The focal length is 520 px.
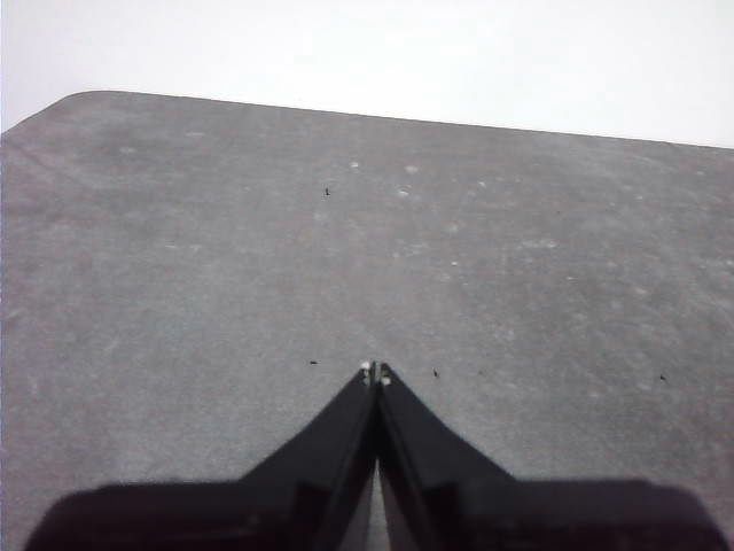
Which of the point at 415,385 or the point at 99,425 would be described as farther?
the point at 415,385

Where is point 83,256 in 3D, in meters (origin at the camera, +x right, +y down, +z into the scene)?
(-0.210, -0.014, 0.377)

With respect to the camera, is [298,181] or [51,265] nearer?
[51,265]

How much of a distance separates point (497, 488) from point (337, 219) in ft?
1.395

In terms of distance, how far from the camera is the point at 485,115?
77.2cm

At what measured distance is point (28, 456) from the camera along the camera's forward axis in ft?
0.786

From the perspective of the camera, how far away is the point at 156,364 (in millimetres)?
296

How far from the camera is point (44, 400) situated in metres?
0.267

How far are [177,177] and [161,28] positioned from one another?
298 mm

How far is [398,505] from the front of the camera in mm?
96

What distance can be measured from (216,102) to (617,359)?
2.041 ft

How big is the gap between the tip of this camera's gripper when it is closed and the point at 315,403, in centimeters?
16.9

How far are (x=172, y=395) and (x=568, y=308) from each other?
0.918ft

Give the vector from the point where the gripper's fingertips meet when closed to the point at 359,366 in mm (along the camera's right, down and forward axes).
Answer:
(-11, 25, 190)

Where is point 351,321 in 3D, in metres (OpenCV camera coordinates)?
(-0.016, 0.031, 0.348)

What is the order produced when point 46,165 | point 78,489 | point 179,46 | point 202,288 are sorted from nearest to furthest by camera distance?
point 78,489 → point 202,288 → point 46,165 → point 179,46

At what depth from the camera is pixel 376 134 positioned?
2.269ft

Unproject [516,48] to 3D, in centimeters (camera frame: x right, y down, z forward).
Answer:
(19.4, -31.3, 71.9)

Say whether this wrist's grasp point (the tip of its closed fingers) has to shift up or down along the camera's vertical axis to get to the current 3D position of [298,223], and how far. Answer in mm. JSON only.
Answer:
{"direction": "up", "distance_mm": 76}

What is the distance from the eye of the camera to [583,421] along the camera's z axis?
0.295 metres

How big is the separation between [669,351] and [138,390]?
13.27 inches

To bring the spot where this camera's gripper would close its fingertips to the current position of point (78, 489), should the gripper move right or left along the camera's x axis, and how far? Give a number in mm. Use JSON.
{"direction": "left", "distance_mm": 131}

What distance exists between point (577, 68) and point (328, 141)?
1.236ft

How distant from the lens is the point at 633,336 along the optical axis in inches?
14.52

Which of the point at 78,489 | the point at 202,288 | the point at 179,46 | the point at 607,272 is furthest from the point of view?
the point at 179,46

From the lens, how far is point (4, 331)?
1.002ft

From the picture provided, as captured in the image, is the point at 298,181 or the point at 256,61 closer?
the point at 298,181
